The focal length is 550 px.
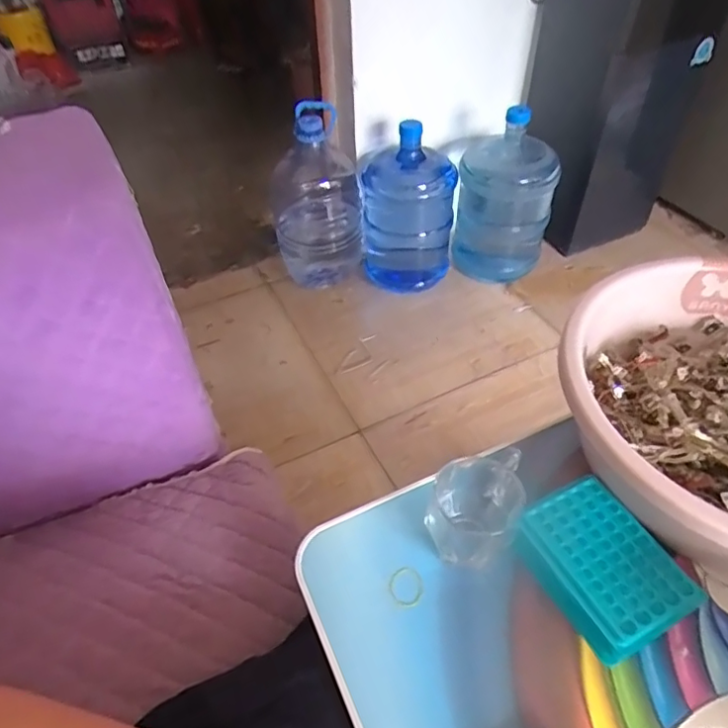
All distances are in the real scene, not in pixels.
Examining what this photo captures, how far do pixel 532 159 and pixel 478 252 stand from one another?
0.30 metres

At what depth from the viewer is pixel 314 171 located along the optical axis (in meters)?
1.38

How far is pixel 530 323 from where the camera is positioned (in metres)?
1.46

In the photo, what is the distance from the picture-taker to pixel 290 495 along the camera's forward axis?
116.9cm

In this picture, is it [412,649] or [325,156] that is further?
[325,156]

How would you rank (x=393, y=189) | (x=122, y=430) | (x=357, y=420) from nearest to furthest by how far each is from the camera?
1. (x=122, y=430)
2. (x=357, y=420)
3. (x=393, y=189)

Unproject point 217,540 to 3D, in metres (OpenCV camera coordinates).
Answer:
(-0.160, 0.192, 0.602)

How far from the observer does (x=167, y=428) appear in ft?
2.15

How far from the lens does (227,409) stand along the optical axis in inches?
49.52

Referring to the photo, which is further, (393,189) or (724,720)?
(393,189)

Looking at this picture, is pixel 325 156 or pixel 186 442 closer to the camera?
pixel 186 442

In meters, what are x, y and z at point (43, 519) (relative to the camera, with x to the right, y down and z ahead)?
(-0.366, 0.178, 0.632)

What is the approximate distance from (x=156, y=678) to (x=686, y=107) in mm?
1761

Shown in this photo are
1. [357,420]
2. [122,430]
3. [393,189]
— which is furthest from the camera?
[393,189]

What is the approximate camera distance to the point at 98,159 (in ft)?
1.77

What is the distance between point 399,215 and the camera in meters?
1.46

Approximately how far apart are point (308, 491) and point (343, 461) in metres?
0.10

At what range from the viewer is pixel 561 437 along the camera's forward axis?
0.58 metres

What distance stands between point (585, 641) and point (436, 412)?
32.23 inches

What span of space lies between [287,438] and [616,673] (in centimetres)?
87.8

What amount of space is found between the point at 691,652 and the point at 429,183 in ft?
3.66

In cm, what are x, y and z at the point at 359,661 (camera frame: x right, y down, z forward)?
(-0.4, 24.9, 46.3)

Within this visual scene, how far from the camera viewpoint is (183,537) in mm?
600
